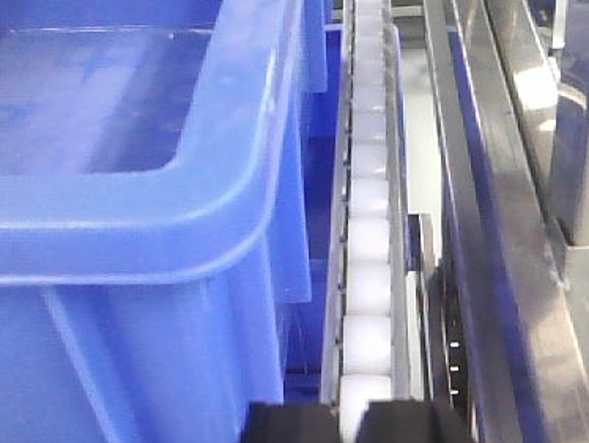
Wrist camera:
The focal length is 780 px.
**Tell me the distance from the viewpoint to the spot at pixel (396, 60). Give it in inches. No need to be exact. Tell me briefly.**
22 inches or so.

**Between the spot at pixel (471, 78) and the spot at pixel (213, 350), which is further from where the shot was taken? Answer in a sentence.**
That's the spot at pixel (471, 78).

**Along the viewing direction, how far away is the spot at pixel (33, 164) in inches? No need to be exact. Answer in a sentence.**
It's about 19 inches away.

